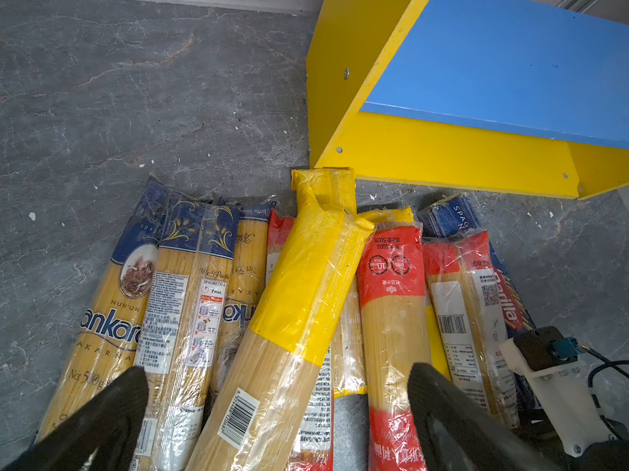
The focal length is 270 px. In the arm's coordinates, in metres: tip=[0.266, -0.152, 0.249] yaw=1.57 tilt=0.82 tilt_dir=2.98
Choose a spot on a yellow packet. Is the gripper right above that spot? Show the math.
Yellow packet: at (295, 301)
Where the gripper would land: (244, 351)
Offset right in the picture ≈ 0.047 m
Offset up in the picture ≈ 0.043 m
Picture right, in the arm's axes = (cos(yaw), sin(yaw)) = (cos(1.57), sin(1.57)) = (0.001, 1.000)
Picture up, in the arm's axes = (-sin(yaw), cos(yaw)) = (-1.000, 0.001)
Move = offset right × picture right + offset up × picture up = 0.047 × (0.001, 1.000) + 0.043 × (-1.000, 0.001) = (-0.043, 0.047) m
Goal = tip + move = (0.266, -0.152) + (-0.043, 0.047) = (0.223, -0.105) m
Length of the move = √((-0.043)² + 0.047²) = 0.064 m
Lined up (within 0.02 m)? 0.064 ≥ 0.02, so no
